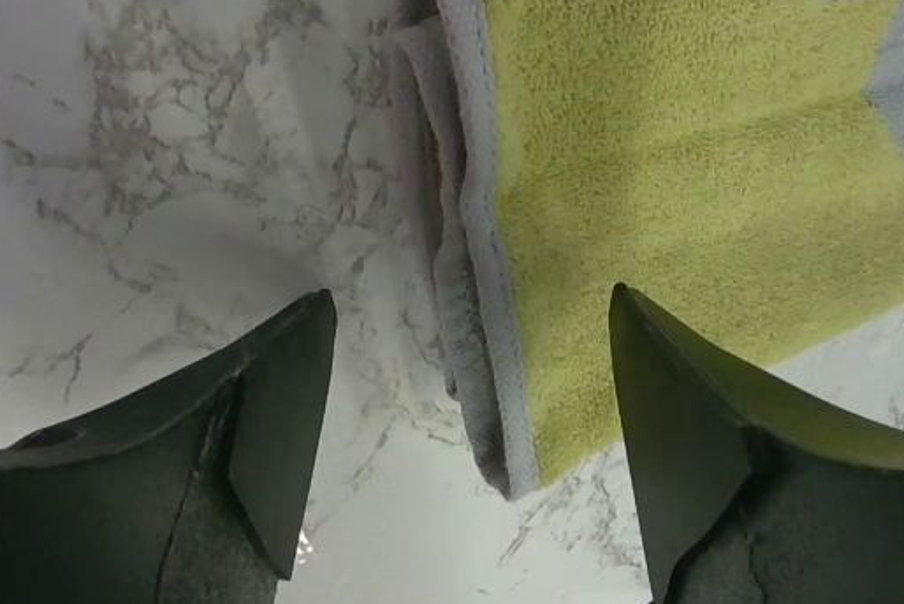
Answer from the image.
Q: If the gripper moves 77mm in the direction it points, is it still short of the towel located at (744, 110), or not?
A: no
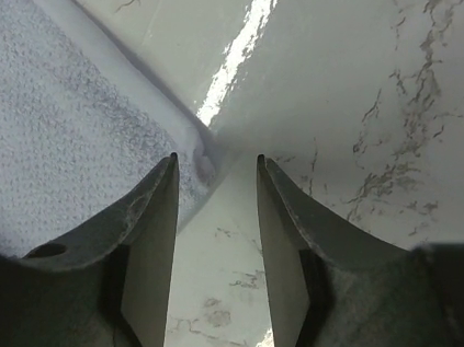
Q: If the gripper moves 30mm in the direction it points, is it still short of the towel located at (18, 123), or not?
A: yes
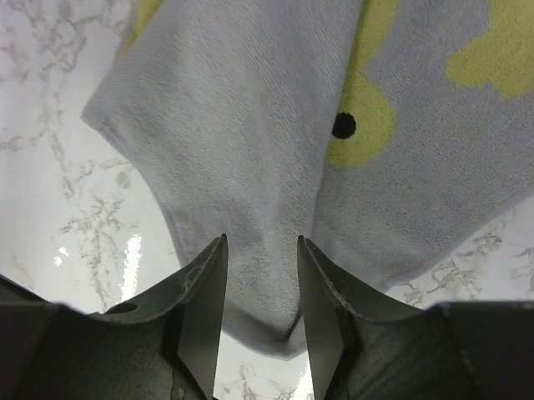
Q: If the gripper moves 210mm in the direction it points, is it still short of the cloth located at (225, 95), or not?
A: no
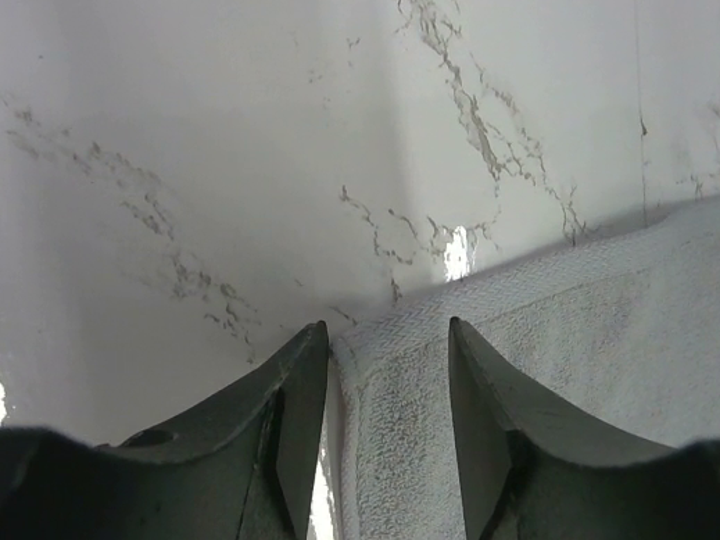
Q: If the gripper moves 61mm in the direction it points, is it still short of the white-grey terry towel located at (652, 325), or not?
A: no
